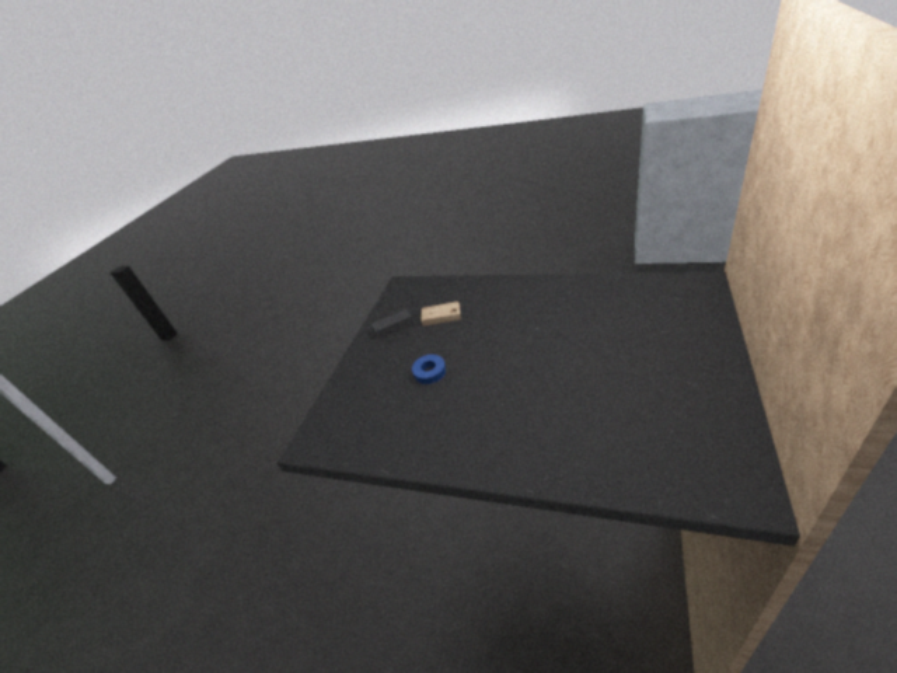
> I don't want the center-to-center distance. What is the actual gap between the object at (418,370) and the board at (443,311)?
5.0 inches
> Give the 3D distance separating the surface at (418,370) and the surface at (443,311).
7.7 inches
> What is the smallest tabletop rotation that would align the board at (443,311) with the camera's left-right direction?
2 degrees
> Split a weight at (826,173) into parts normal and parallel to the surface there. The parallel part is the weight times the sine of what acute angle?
90 degrees
